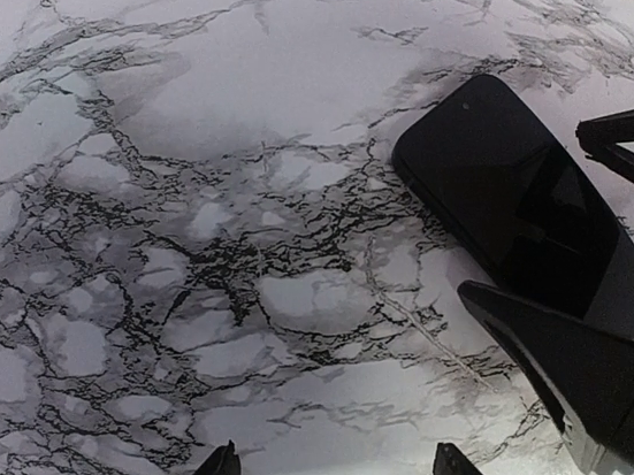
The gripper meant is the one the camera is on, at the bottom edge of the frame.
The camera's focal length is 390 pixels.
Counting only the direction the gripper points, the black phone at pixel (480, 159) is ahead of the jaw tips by 8.5 centimeters.
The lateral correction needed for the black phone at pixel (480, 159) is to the right.
